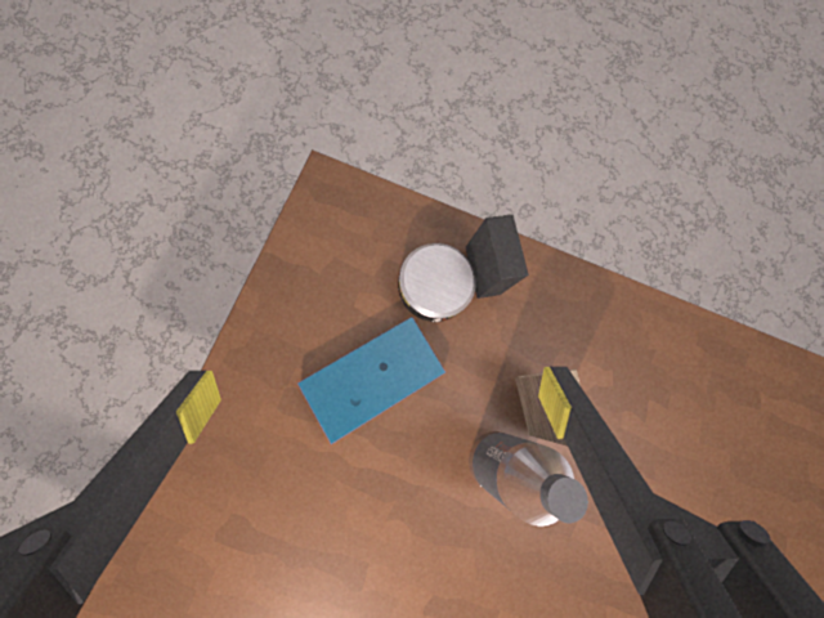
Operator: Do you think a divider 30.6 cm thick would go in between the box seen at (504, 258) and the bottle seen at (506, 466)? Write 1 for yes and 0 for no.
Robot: 0
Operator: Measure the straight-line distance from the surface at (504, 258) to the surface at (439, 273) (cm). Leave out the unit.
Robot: 7.4
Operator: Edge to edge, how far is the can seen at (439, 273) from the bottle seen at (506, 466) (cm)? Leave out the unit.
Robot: 13.3
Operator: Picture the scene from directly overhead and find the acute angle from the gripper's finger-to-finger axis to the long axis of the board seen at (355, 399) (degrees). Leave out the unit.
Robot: 31
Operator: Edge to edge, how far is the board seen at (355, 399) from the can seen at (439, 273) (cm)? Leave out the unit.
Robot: 0.6
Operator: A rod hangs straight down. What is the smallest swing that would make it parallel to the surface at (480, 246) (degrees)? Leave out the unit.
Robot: 0
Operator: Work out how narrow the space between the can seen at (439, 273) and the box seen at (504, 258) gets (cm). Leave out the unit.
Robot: 0.6
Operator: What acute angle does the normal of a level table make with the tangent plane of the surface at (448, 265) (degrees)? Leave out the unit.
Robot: 90
